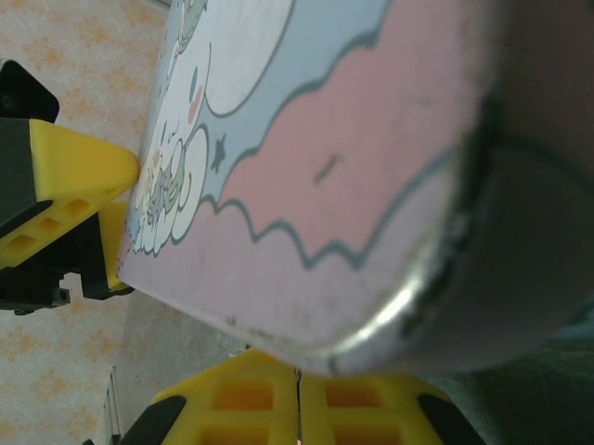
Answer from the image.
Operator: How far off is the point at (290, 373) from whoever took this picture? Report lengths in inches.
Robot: 2.8 in.
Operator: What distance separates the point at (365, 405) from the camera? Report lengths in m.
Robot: I'd estimate 0.073 m.
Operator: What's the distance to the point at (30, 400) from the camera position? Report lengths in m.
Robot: Around 0.618 m.
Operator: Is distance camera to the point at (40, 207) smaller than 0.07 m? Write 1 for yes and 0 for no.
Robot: 0
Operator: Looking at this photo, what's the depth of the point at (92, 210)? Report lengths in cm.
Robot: Maybe 14.8 cm.
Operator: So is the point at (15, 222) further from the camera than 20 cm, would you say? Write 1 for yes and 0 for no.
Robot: 0
